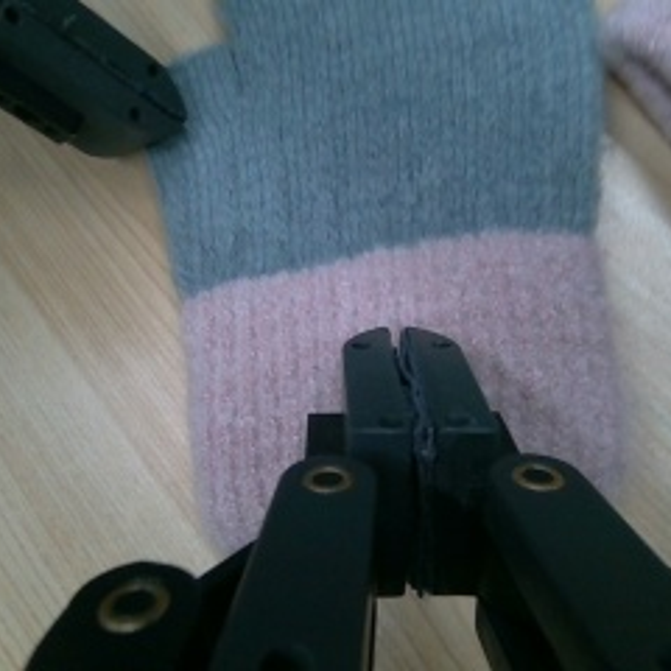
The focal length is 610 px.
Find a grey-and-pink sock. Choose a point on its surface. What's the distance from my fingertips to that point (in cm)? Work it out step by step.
Where the fingertips would meet: at (393, 370), depth: about 11.2 cm
Grey-and-pink sock: at (378, 174), depth: about 13.1 cm
Ahead = object depth - fingertip depth = 13.1 - 11.2 = 1.9 cm
Right of the fingertips: about -0.2 cm
Down from the fingertips: about -4.1 cm
Total distance = sqrt(ahead^2 + right^2 + down^2) = sqrt(1.9^2 + (-0.2)^2 + (-4.1)^2) = 4.5 cm
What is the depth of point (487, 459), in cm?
7.3
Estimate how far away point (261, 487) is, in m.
0.123
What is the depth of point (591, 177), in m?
0.125
